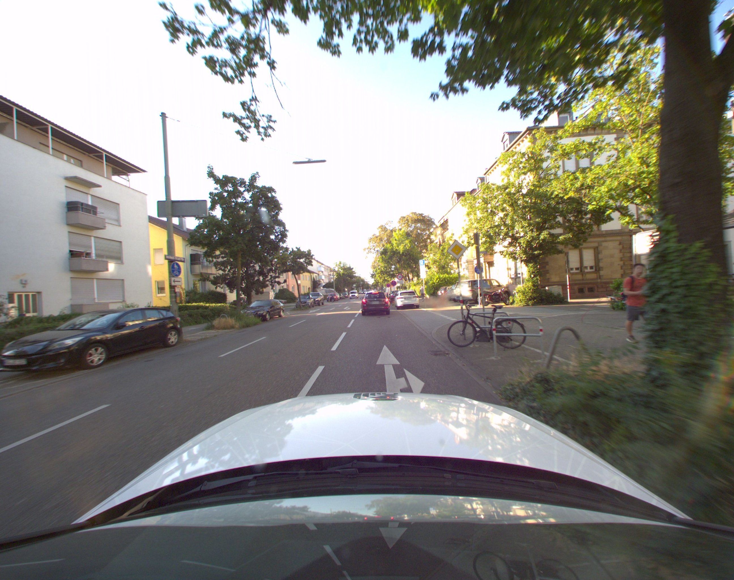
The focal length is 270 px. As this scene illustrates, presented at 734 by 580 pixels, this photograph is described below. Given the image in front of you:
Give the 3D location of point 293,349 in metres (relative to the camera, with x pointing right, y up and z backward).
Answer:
(-2.12, -1.61, -7.39)

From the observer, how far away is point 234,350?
7948 millimetres

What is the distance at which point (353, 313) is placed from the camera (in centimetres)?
1912

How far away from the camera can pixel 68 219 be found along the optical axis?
16896 mm

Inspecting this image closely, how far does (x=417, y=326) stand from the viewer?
1137cm

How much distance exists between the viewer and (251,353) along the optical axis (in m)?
7.23

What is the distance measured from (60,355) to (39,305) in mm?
14567

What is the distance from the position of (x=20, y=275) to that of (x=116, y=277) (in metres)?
5.44

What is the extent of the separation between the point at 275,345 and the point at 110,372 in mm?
3766

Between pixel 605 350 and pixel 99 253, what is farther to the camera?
pixel 99 253

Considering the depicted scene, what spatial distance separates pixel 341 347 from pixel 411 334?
9.21 feet

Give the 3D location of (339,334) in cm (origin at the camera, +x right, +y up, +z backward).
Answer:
(-114, -161, -972)

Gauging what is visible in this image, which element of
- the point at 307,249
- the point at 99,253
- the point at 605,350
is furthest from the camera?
the point at 307,249

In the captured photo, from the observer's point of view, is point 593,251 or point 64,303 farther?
point 593,251

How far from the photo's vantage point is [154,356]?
8318mm

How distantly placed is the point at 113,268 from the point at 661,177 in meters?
27.5

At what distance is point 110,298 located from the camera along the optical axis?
64.3ft

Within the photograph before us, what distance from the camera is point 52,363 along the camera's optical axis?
20.7 feet

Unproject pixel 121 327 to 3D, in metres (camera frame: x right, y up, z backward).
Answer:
(-7.09, -1.09, -7.77)

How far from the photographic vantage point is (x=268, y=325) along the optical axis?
14.8 metres

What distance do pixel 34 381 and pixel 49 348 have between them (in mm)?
730

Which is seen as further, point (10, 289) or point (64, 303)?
point (64, 303)

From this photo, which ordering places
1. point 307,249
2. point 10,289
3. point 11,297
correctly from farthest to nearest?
point 307,249
point 10,289
point 11,297
